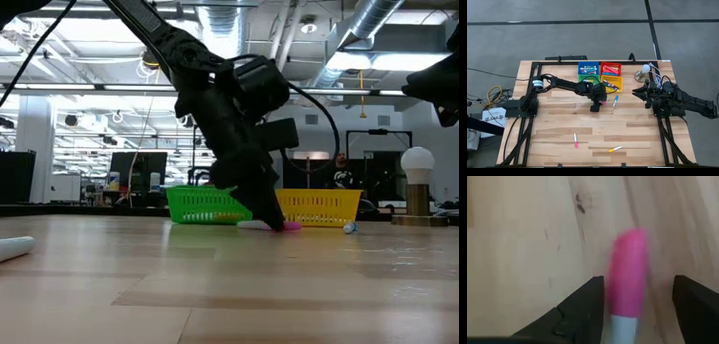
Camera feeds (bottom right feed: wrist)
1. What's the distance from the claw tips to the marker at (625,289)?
The Euclidean distance from the gripper fingertips to the marker at (625,289) is 0.008 m.
